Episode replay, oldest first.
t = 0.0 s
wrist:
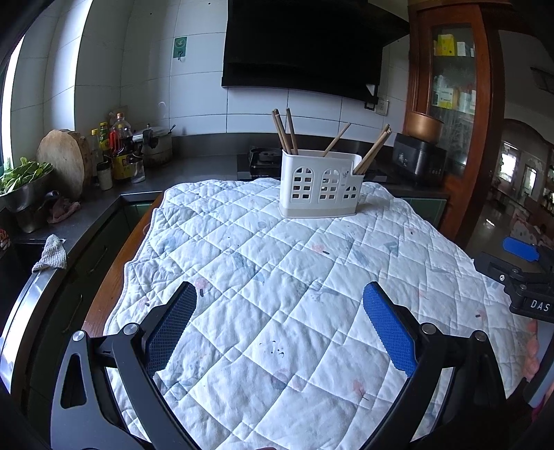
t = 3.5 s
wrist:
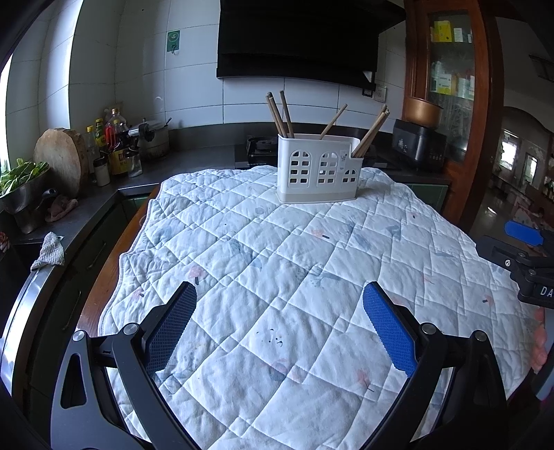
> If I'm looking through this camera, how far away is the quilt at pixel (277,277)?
Approximately 28.1 centimetres.
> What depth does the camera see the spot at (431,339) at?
Approximately 5.5 centimetres.
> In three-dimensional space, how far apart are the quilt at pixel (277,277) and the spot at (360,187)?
Approximately 41.2 centimetres.
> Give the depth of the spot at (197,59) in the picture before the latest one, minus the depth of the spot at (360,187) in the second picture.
25.1 centimetres.
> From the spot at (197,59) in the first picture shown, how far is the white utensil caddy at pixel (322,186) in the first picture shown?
Approximately 101.9 centimetres.
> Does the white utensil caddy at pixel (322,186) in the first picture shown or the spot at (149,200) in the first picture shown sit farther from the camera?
The spot at (149,200) in the first picture shown.
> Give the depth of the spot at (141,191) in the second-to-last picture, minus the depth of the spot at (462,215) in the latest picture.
-24.4 centimetres.
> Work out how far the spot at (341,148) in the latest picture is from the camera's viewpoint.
Approximately 41.6 centimetres.
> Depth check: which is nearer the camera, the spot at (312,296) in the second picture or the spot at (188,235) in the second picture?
The spot at (312,296) in the second picture.
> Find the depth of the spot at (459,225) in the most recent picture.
Approximately 91.7 centimetres.
